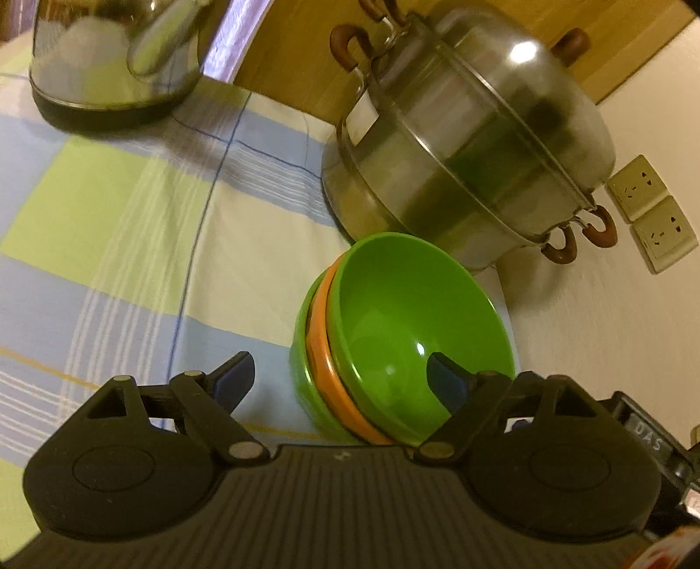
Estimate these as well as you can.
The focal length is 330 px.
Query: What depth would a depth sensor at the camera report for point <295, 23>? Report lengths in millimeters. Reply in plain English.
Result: Looking through the camera, point <295, 23> is about 318 mm away.
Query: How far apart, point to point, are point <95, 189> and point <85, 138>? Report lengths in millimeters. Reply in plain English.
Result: A straight line from point <95, 189> to point <85, 138> would be 73 mm long.
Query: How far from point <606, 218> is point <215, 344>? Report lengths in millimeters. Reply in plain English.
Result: Point <215, 344> and point <606, 218> sit about 428 mm from each other.
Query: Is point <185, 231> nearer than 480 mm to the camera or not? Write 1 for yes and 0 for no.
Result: 1
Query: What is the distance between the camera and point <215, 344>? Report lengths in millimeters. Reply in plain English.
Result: The range from the camera to point <215, 344> is 229 mm.
